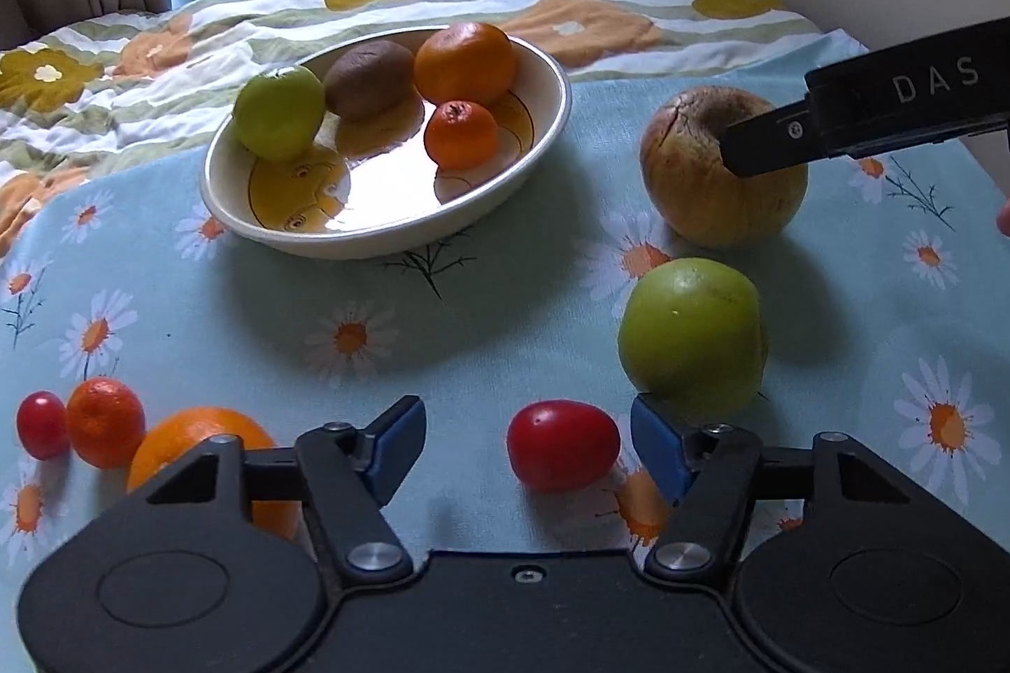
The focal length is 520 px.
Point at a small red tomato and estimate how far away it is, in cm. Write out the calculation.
Location: (562, 445)
Edge pixels: (507, 449), (619, 441)
Apparent span = sqrt((619 - 507)^2 + (449 - 441)^2) = 112 px
Real span: about 3.2 cm
Distance from the camera = focal length * real span / apparent span = 520 * 3.2 / 112 = 14.9 cm
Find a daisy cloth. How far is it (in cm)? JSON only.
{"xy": [923, 334], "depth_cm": 18.7}
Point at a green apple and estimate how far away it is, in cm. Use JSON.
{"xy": [690, 331], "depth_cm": 13.3}
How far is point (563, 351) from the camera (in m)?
0.194
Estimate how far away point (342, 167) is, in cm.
25.9
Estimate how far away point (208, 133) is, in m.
0.646
